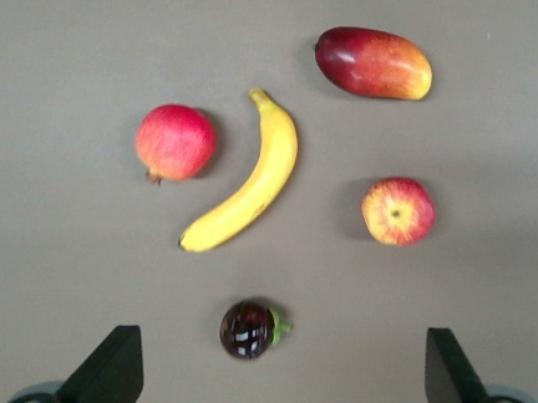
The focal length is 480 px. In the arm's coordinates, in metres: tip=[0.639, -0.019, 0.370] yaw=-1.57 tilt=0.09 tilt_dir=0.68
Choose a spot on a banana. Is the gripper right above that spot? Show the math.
Banana: pixel (248, 184)
Going straight down, the gripper lands at: (324, 219)
Offset right in the image ≈ -0.077 m
Offset up in the image ≈ 0.042 m
Image right, in the arm's axes = (cos(yaw), sin(yaw)) = (cos(-1.57), sin(-1.57)) = (0.001, -1.000)
Image up, in the arm's axes = (-sin(yaw), cos(yaw)) = (1.000, 0.001)
Move = offset right × image right + offset up × image up = -0.077 × (0.001, -1.000) + 0.042 × (1.000, 0.001) = (0.042, 0.077) m
Target = tip + move = (0.639, -0.019) + (0.042, 0.077) = (0.681, 0.058) m
Length of the move = √(0.042² + 0.077²) = 0.088 m
Lined up (within 0.02 m)? 0.088 ≥ 0.02, so no
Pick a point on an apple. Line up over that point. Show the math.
Apple: pixel (399, 210)
Going straight down, the gripper lands at: (324, 219)
Offset right in the image ≈ 0.076 m
Offset up in the image ≈ 0.015 m
Image right, in the arm's axes = (cos(yaw), sin(yaw)) = (cos(-1.57), sin(-1.57)) = (0.001, -1.000)
Image up, in the arm's axes = (-sin(yaw), cos(yaw)) = (1.000, 0.001)
Move = offset right × image right + offset up × image up = 0.076 × (0.001, -1.000) + 0.015 × (1.000, 0.001) = (0.015, -0.076) m
Target = tip + move = (0.639, -0.019) + (0.015, -0.076) = (0.654, -0.095) m
Length of the move = √(0.015² + (-0.076)²) = 0.077 m
Lined up before moving (within 0.02 m)? 0.077 ≥ 0.02, so no
